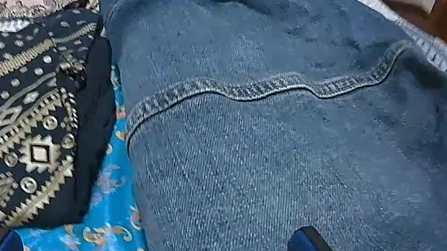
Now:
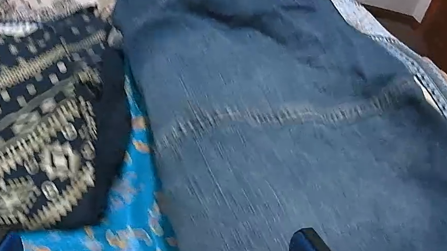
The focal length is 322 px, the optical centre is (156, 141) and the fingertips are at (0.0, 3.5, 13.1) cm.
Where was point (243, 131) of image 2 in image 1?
[217, 107]
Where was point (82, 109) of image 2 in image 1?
[64, 100]
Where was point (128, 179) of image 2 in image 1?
[109, 173]
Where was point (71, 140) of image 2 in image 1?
[52, 132]
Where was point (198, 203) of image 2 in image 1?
[159, 189]
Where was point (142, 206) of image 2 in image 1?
[123, 201]
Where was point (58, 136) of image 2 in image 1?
[39, 128]
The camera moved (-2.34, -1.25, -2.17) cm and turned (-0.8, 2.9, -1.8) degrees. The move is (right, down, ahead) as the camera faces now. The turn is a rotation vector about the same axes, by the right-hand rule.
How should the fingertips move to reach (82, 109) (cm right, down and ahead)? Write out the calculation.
Match in image 1: (64, 100)
Lens distortion: small
With the camera's turn undone = (64, 100) rotated by (0.8, -2.9, 1.8) degrees = (47, 92)
Shift in x = 47 - 82 = -35 px
Pixels from centre = 47 - 156 = -109 px
Depth = (focal length · move right - pixels from centre · move ahead) / shift = (322 · (-2.34) - (-109) · (-2.17)) / (-35) = (-753.48 - 236.53) / (-35) = -990.01 / (-35) = 28.3 cm
Right of the camera ≈ -6.7 cm
Down from the camera ≈ -2.9 cm
Offset = (right, down, depth) - fingertips = (-6.7, -2.9, 28.3) - (0.0, 3.5, 13.1) = (-6.7, -6.4, 15.2) cm
Between the fingers? no
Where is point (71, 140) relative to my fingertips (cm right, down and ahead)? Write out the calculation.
Match in image 1: (52, 132)
Lens distortion: small
With the camera's turn undone = (52, 132) rotated by (0.8, -2.9, 1.8) degrees = (34, 124)
Shift in x = 34 - 71 = -37 px
Pixels from centre = 34 - 156 = -122 px
Depth = (focal length · move right - pixels from centre · move ahead) / shift = (322 · (-2.34) - (-122) · (-2.17)) / (-37) = (-753.48 - 264.74) / (-37) = -1018.22 / (-37) = 27.5 cm
Right of the camera = (x - centre x) · depth / focal length = (71 - 156) · 27.5 / 322 = -7.3 cm
Down from the camera = (y - centre y) · depth / focal length = (140 - 141) · 27.5 / 322 = -0.1 cm
Offset = (right, down, depth) - fingertips = (-7.3, -0.1, 27.5) - (0.0, 3.5, 13.1) = (-7.3, -3.6, 14.4) cm
Between the fingers? no
